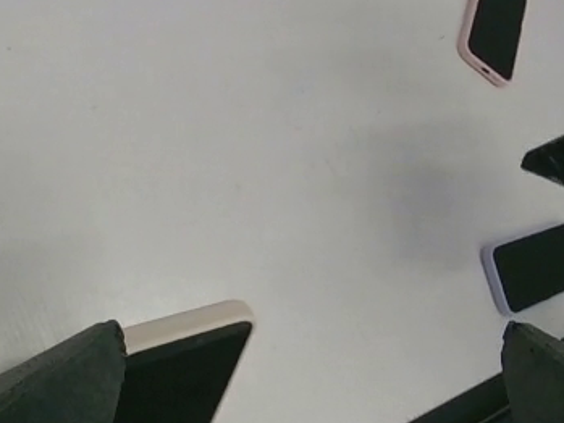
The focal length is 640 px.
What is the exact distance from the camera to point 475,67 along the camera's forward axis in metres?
0.691

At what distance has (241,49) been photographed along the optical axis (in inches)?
21.31

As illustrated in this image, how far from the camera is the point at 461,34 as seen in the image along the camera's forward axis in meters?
0.696

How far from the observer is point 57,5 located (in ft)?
1.540

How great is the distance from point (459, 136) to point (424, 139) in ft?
0.168

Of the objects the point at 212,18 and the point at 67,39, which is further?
the point at 212,18

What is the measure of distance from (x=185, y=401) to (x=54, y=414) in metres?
0.196

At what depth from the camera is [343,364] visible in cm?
50.8

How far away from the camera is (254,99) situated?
21.02 inches

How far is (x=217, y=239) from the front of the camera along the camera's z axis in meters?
0.482

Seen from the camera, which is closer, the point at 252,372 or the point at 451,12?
the point at 252,372

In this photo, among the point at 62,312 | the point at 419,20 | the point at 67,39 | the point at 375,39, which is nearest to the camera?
the point at 62,312

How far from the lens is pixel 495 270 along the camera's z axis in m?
0.615

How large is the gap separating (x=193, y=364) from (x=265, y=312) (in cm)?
21.2

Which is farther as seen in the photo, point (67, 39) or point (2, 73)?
point (67, 39)

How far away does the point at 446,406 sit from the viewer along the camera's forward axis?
55.5 centimetres

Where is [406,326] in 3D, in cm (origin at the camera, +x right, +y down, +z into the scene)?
(11.1, 10.3, 55.1)

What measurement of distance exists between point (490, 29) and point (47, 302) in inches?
21.78

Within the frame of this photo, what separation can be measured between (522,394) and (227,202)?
380 millimetres

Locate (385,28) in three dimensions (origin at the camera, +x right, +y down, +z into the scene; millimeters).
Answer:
(103, -180, 638)

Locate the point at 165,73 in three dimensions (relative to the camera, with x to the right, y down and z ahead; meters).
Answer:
(-0.088, -0.104, 0.499)

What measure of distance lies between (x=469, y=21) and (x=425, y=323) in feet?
1.138

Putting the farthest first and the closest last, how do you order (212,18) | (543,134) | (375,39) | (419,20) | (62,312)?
(543,134) → (419,20) → (375,39) → (212,18) → (62,312)
